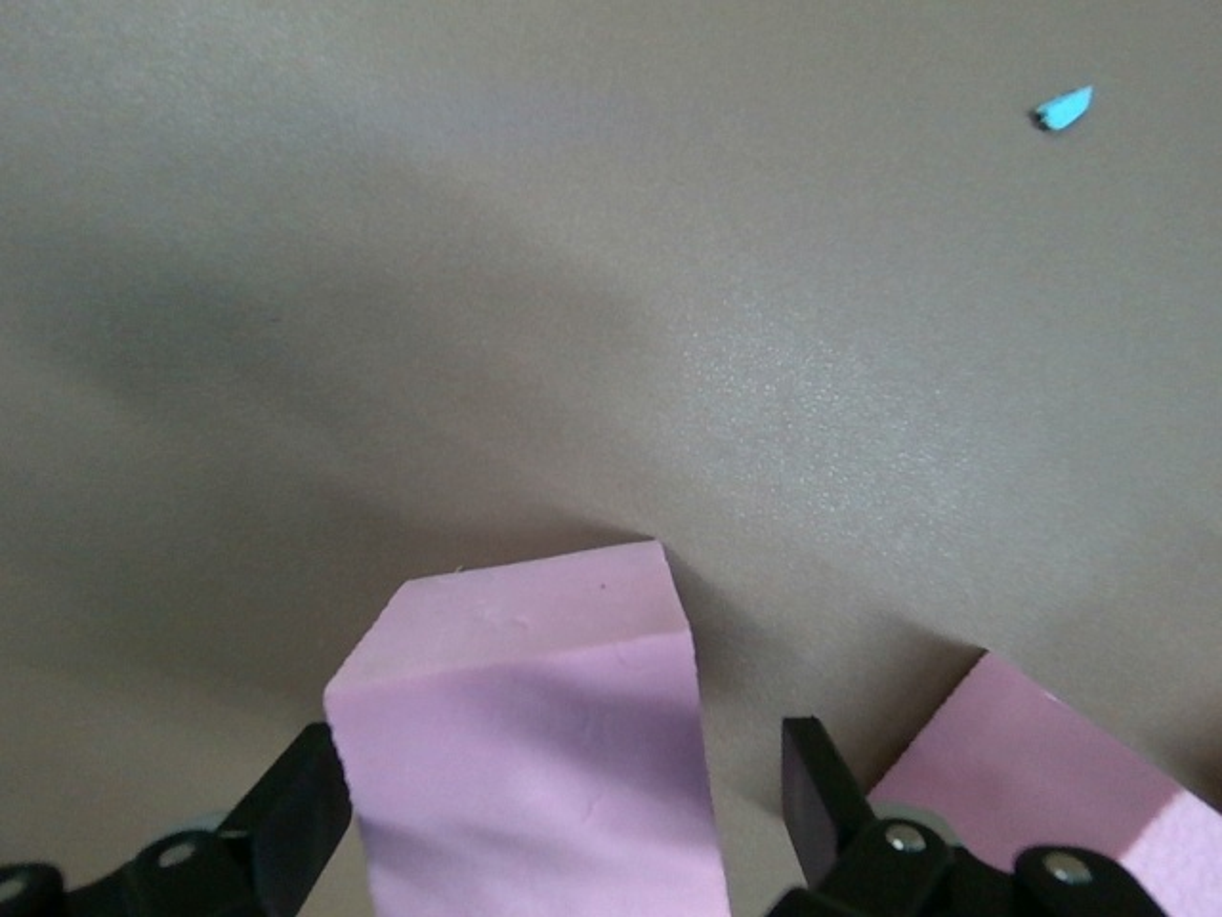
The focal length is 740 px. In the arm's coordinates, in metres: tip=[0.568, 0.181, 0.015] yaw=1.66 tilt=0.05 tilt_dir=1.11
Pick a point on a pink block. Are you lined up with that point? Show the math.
Pink block: at (537, 747)
Going straight down, the gripper lands at: (567, 730)
Gap right in the picture ≈ -0.004 m
Gap up in the picture ≈ 0.019 m (measured in the arm's xy plane; from this camera angle, the point appears below the landing spot)
Picture right, in the arm's axes = (cos(yaw), sin(yaw)) = (cos(1.66), sin(1.66)) = (-0.089, 0.996)
Picture up, in the arm's axes = (-sin(yaw), cos(yaw)) = (-0.996, -0.089)
Move = gap right · picture right + gap up · picture up = -0.004 · (-0.089, 0.996) + 0.019 · (-0.996, -0.089) = (-0.019, -0.006) m
Goal = tip + move = (0.568, 0.181) + (-0.019, -0.006) = (0.549, 0.175) m
Length of the move = √((-0.019)² + (-0.006)²) = 0.01992 m
Lined up (within 0.02 m)? 0.01992 < 0.02, so yes
